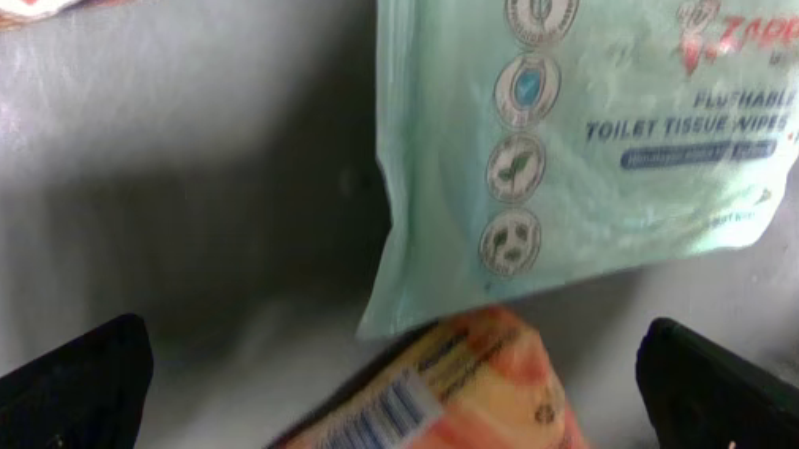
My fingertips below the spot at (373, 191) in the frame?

Yes.

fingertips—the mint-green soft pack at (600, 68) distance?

2.6 in.

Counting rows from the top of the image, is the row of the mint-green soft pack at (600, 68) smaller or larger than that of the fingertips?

Smaller.

